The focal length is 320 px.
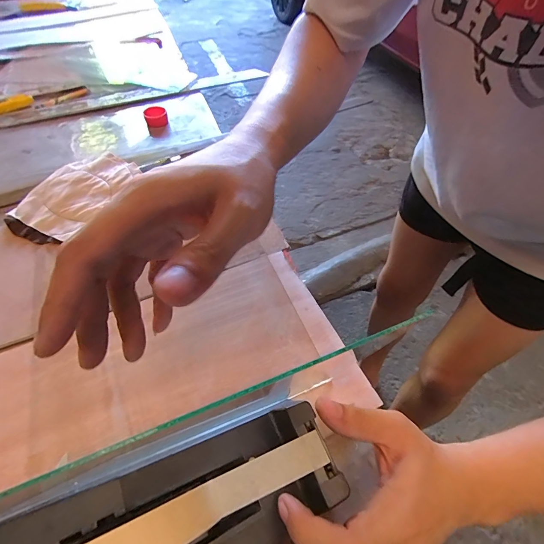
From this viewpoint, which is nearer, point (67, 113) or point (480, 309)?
point (480, 309)

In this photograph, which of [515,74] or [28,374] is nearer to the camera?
[515,74]

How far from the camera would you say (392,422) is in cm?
21.6

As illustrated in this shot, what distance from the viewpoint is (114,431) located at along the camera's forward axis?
10.42 inches

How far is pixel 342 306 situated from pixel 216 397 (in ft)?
3.245

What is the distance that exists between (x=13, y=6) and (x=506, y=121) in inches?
50.81

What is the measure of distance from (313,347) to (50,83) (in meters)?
0.727

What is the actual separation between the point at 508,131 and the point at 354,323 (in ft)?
3.108

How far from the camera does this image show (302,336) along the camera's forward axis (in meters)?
0.320

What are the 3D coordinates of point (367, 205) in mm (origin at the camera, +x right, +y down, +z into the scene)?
(471, -328, 1559)

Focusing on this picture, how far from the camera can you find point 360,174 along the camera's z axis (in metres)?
1.786

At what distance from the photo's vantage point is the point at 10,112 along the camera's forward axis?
56.7 centimetres

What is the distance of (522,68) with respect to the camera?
220 mm

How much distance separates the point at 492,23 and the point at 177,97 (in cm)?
54.2

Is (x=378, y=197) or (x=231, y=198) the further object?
(x=378, y=197)

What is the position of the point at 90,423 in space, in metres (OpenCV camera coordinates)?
(-0.153, 0.128, 0.268)

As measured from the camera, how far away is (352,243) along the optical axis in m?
1.418

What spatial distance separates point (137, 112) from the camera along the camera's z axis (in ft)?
1.972

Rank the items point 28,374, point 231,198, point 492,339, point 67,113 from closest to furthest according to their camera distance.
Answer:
1. point 231,198
2. point 28,374
3. point 492,339
4. point 67,113

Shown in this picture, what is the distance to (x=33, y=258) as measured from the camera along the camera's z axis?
36.8cm

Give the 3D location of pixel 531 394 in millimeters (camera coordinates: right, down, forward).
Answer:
(831, 392, 1015)

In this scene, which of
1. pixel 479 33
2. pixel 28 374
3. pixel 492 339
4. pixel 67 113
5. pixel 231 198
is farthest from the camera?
pixel 67 113

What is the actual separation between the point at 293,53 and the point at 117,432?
37.1 cm
